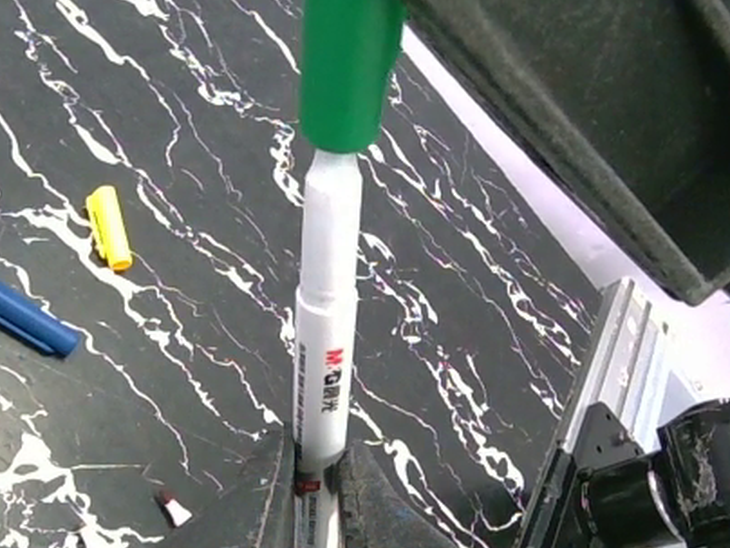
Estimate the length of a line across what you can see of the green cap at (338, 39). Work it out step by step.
Real span ≈ 1.1 cm
Endpoints: (302, 38), (400, 43)
Span in pixels = √((400 − 302)² + (43 − 38)²) = 98 px
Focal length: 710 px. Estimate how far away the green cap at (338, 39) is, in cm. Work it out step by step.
Distance = focal length × real span / span in pixels = 710 × 1.1 / 98 = 8.0 cm
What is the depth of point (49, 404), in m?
0.30
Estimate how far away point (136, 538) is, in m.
0.30
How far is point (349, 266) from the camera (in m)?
0.11
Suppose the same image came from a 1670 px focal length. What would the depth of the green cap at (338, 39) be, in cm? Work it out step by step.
Distance = focal length × real span / span in pixels = 1670 × 1.1 / 98 = 18.7 cm
